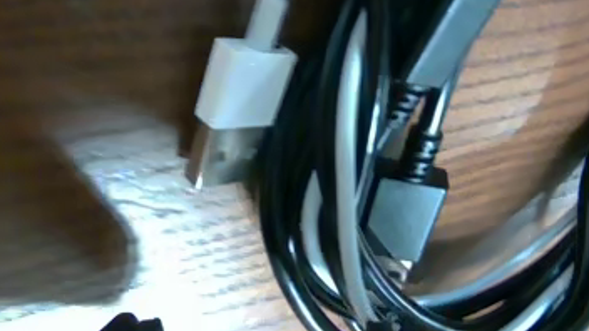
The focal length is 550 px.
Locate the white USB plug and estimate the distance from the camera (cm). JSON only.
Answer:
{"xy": [236, 102], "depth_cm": 8.8}

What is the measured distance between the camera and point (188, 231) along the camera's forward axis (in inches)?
4.08

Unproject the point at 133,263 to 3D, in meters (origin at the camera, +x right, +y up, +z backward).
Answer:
(-0.030, -0.018, -0.101)

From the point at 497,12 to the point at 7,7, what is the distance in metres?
0.10

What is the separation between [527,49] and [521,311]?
0.207ft

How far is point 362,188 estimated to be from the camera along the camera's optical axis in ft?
0.32

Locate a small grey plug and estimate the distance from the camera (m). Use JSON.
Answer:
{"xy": [407, 213], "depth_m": 0.108}

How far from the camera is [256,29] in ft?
0.28

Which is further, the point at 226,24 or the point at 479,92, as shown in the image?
the point at 479,92

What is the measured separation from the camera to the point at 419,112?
0.11 metres

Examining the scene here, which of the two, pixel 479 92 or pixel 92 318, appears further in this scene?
pixel 479 92

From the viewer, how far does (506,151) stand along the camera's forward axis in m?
0.14

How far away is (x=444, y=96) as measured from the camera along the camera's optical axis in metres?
0.10

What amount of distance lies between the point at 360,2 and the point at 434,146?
0.103 feet

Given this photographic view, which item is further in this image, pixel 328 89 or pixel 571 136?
pixel 571 136

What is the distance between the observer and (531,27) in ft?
0.41

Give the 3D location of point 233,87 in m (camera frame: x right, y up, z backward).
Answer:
(-0.010, 0.012, -0.086)

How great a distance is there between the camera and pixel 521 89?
0.13m
